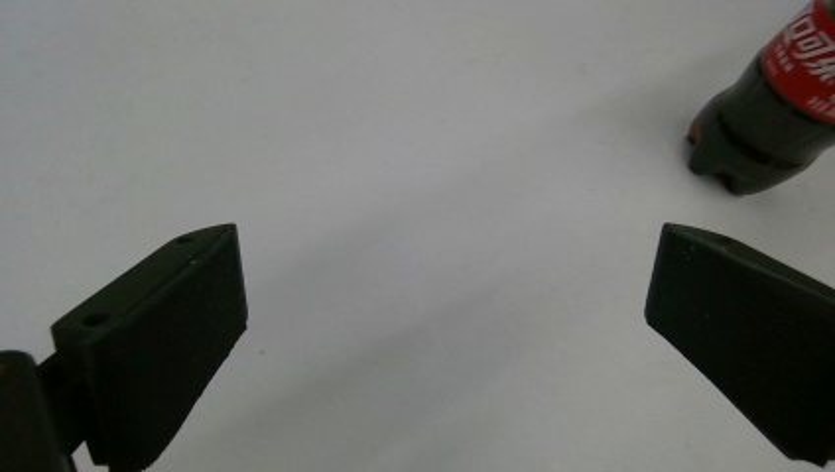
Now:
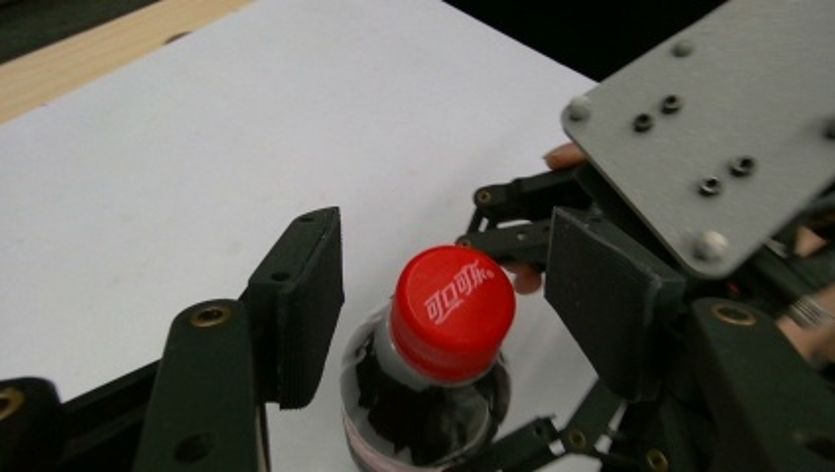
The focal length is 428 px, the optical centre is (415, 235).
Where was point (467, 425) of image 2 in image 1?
moved
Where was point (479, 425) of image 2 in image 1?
moved
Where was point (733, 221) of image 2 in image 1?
out of view
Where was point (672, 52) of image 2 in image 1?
moved
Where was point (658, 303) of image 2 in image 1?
on the gripper
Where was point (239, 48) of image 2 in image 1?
out of view
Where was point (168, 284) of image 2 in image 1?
[518, 81]
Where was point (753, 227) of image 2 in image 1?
out of view
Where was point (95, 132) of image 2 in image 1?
out of view
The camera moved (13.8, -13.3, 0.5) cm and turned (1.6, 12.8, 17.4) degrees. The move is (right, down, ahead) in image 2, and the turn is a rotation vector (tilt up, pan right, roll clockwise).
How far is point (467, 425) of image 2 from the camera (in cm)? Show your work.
Same point in image 1: it moved, so can't triangulate
Estimated depth ≈ 13.5 cm
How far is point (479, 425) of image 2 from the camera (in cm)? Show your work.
Same point in image 1: it moved, so can't triangulate
Estimated depth ≈ 13.7 cm
